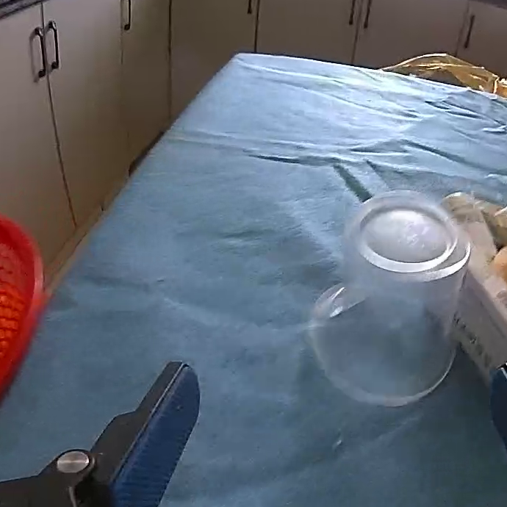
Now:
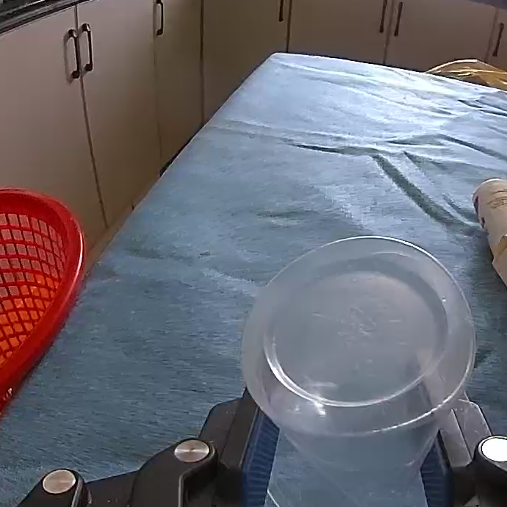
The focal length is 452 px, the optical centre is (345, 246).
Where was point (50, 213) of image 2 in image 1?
[7, 235]
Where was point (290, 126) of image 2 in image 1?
[251, 135]
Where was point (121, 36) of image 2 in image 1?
[88, 32]
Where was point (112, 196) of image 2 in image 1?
[80, 195]
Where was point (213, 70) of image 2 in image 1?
[181, 64]
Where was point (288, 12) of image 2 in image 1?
[256, 5]
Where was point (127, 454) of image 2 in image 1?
hidden
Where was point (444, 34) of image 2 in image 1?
[414, 26]
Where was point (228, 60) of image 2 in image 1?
[196, 54]
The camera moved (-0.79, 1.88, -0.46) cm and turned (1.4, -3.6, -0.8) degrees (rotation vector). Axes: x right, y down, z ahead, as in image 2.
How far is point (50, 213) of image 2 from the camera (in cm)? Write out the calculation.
In image 1: (7, 235)
Lens distortion: too large to triangulate
Depth by eye ≈ 24.9 cm
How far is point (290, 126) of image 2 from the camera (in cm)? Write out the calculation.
In image 1: (251, 135)
Lens distortion: small
Corrected for the turn = (251, 135) rotated by (-1.4, 3.6, 0.8) degrees = (282, 147)
Parallax in y = 147 − 126 = 21 px
Pixels from centre = 147 − 246 = -99 px
Depth = (focal length × move down − pixels from centre × move ahead) / parallax = (452 × 1.88 − (-99) × (-0.46)) / 21 = (849.76 − 45.54) / 21 = 804.22 / 21 = 38.3 cm
